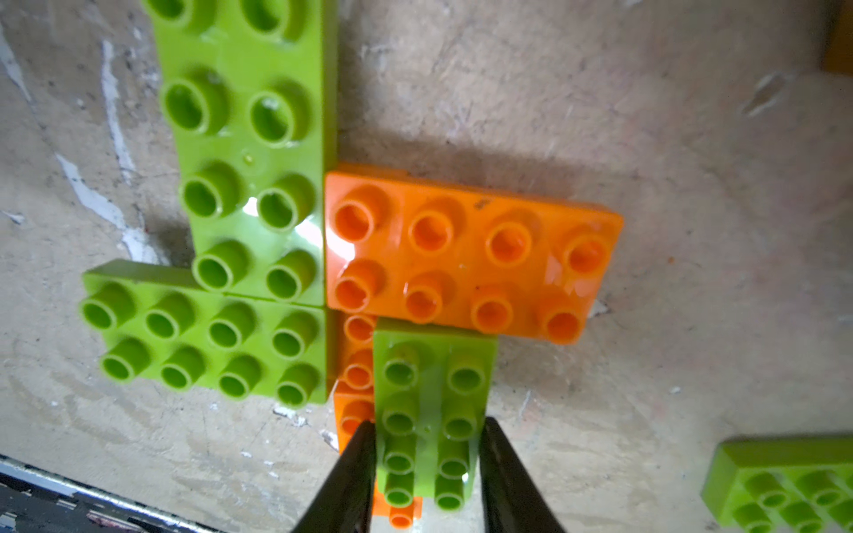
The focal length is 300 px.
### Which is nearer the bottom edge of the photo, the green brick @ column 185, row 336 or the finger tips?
the finger tips

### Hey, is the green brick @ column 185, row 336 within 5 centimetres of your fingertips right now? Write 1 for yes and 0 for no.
0

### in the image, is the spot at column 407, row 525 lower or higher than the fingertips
lower

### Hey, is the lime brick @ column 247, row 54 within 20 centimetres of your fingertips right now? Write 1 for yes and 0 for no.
1

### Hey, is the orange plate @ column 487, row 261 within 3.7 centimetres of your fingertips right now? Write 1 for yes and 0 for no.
0

